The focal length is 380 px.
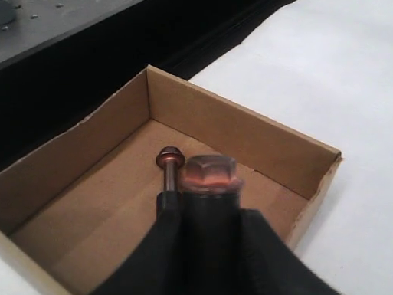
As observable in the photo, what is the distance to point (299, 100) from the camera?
0.315 meters

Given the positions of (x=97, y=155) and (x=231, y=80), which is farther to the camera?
(x=231, y=80)

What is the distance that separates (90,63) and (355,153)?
224 millimetres

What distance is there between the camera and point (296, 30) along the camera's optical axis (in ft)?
1.267

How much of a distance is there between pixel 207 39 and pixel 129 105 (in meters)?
0.165

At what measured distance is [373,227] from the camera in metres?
0.236

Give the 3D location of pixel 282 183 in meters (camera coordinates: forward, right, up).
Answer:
(0.254, 0.058, -0.024)

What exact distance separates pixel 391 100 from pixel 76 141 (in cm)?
25.3

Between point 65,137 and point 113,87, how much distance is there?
5.12 inches

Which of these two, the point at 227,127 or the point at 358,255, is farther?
the point at 227,127

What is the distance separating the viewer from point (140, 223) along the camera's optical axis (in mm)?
236

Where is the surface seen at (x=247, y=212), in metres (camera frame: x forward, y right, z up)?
(0.112, 0.015, -0.019)

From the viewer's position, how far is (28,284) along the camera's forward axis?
212 mm

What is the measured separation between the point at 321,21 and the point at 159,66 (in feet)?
0.598

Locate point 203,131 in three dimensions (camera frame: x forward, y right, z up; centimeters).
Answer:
(27.2, 0.5, 1.1)

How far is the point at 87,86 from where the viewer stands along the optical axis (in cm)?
33.0

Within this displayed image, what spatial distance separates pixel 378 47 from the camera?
0.367m

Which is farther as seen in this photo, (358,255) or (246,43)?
(246,43)

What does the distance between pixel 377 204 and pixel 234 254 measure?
17.8cm

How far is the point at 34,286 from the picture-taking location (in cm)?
20.8

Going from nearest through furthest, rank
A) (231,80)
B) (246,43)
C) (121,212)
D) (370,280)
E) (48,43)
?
1. (370,280)
2. (121,212)
3. (48,43)
4. (231,80)
5. (246,43)

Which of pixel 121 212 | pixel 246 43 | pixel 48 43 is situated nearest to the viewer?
pixel 121 212

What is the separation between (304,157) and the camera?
9.04 inches
